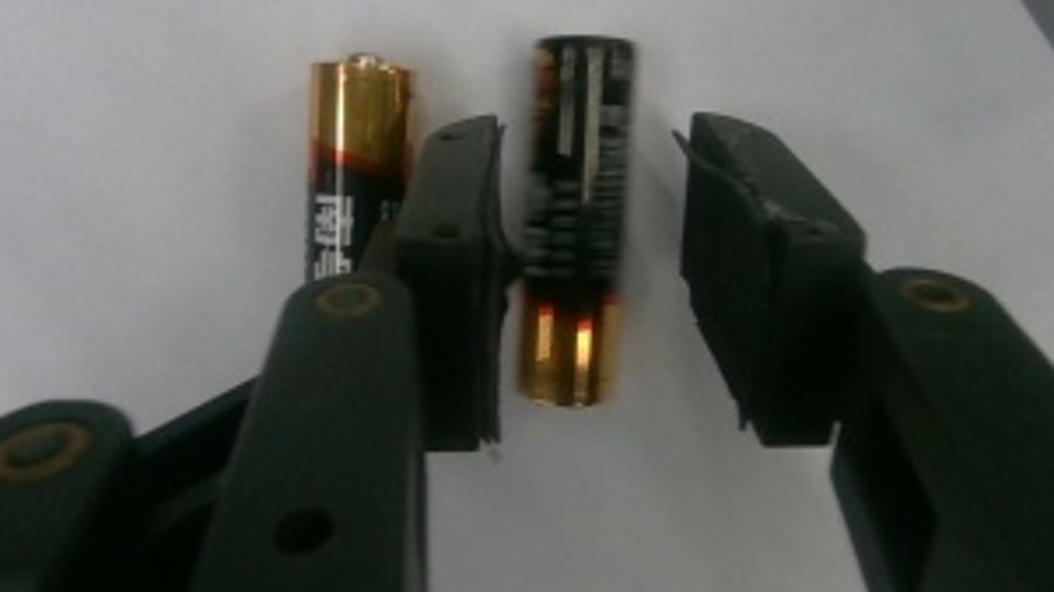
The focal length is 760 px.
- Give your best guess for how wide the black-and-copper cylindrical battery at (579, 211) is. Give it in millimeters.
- 13 millimeters
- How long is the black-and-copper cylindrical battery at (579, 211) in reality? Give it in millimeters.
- 49 millimeters
